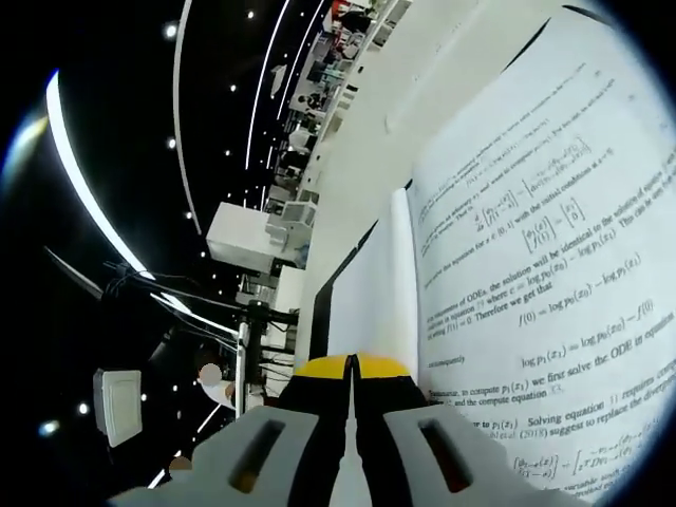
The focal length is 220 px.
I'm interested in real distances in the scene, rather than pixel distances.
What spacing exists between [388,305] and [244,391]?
44.4 cm

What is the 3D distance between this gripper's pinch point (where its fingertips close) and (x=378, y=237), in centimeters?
9.9

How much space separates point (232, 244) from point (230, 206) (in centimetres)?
97.1

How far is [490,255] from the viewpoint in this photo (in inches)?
2.67

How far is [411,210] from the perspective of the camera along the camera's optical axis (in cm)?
13.4

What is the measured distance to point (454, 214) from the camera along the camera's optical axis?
9.0 centimetres

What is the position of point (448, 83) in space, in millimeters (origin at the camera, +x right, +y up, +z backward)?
(84, 146, -129)

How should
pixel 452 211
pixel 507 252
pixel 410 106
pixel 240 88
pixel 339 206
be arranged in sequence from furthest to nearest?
pixel 240 88 > pixel 339 206 > pixel 410 106 > pixel 452 211 > pixel 507 252

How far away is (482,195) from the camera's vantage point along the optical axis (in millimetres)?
76

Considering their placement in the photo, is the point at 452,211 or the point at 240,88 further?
the point at 240,88

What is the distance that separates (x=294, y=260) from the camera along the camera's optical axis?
13.442 ft

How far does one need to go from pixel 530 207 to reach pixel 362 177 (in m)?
0.264

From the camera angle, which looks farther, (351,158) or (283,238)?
(283,238)

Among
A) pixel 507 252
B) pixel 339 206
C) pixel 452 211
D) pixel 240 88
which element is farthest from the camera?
pixel 240 88

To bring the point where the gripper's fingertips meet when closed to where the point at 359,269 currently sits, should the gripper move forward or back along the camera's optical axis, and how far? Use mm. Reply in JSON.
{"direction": "forward", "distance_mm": 83}

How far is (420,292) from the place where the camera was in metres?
0.104

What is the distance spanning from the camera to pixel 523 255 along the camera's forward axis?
0.055 m

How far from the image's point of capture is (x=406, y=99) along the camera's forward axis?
0.210 metres

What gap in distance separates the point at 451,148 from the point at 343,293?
0.184 m

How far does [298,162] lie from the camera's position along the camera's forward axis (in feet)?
14.026

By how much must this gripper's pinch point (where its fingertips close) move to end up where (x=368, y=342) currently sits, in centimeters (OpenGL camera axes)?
(1.1, 0.1, -2.6)

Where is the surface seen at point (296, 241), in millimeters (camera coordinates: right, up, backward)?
(-884, 296, -3805)

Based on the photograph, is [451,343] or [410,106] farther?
[410,106]

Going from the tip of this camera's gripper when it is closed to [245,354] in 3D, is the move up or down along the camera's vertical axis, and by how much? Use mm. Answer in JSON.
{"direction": "down", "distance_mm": 153}

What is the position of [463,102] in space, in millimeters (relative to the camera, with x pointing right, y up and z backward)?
(80, 107, -111)

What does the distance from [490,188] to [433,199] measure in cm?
3.7

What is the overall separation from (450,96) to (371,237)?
0.469 feet
